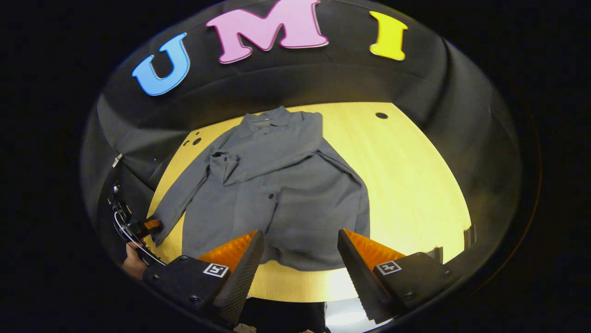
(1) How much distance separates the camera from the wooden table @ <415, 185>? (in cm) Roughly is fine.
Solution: 30 centimeters
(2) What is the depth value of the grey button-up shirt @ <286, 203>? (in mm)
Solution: 259 millimeters
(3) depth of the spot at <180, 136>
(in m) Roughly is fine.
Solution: 0.67 meters
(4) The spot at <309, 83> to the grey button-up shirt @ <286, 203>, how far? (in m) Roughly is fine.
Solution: 0.50 meters
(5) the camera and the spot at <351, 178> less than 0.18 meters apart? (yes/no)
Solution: No
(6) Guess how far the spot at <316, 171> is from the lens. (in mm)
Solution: 379 millimeters
